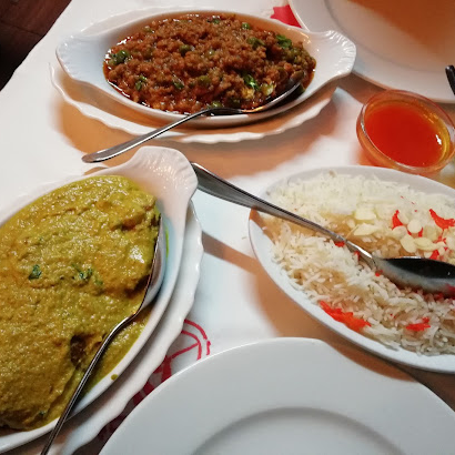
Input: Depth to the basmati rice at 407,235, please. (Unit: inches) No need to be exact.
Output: 15 in, roughly.
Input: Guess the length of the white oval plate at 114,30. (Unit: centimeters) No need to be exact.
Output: I'd put the white oval plate at 114,30 at 23 cm.
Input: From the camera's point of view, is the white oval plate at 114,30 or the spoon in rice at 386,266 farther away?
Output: I'd go with the white oval plate.
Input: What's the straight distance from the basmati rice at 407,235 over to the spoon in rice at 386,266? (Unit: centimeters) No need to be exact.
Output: roughly 3 cm
